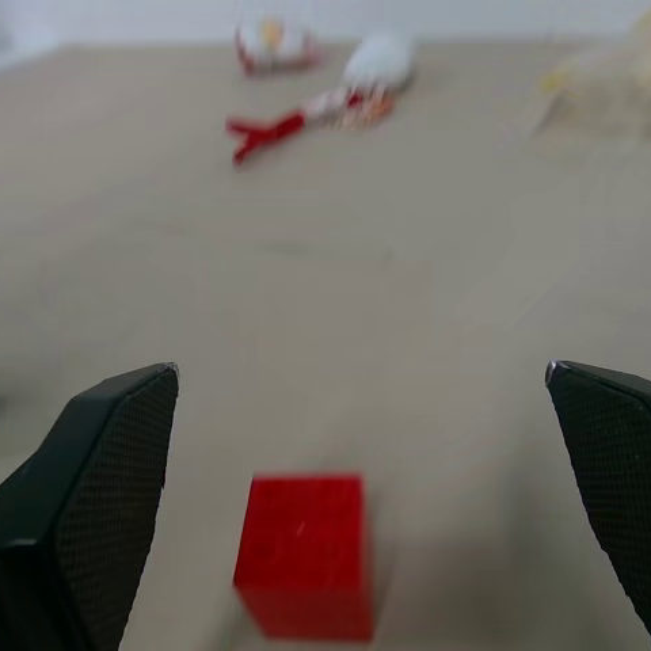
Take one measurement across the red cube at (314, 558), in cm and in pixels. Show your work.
True size ≈ 3.0 cm
Endpoints: (238, 558), (368, 558)
Size in pixels = 368 − 238 = 130 px
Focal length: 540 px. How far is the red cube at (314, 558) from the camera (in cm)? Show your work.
Depth = focal length × true size / size in pixels = 540 × 3.0 / 130 = 12.5 cm
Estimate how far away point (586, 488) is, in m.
0.090
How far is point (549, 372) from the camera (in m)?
0.104
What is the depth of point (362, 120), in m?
0.409
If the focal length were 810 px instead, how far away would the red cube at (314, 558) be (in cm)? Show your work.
Depth = focal length × true size / size in pixels = 810 × 3.0 / 130 = 18.7 cm
